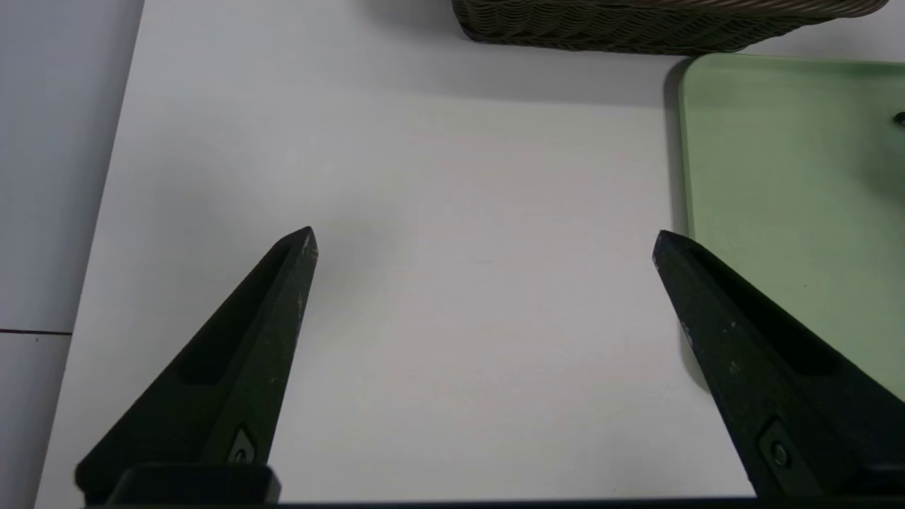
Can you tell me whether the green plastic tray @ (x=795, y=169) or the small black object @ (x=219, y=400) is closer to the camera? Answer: the small black object
